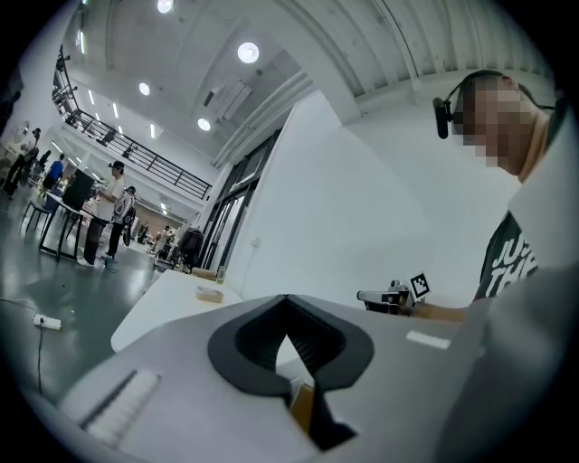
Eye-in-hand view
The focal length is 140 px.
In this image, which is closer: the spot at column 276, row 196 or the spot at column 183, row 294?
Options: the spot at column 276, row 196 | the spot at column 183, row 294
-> the spot at column 183, row 294
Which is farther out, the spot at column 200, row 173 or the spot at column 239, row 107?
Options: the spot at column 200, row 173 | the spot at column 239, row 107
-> the spot at column 200, row 173
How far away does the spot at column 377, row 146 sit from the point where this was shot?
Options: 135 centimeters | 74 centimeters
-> 74 centimeters
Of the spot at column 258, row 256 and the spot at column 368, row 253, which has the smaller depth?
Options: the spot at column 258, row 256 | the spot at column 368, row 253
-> the spot at column 368, row 253
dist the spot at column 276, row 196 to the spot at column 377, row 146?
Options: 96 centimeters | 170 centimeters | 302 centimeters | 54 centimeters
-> 96 centimeters
